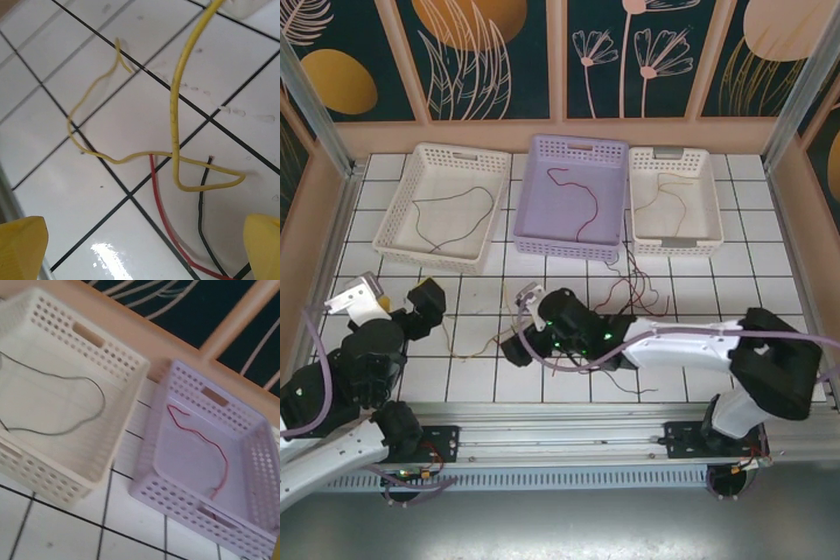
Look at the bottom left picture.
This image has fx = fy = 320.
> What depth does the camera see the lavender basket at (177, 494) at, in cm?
about 44.5 cm
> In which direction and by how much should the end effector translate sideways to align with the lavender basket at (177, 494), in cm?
9.0 cm to the right
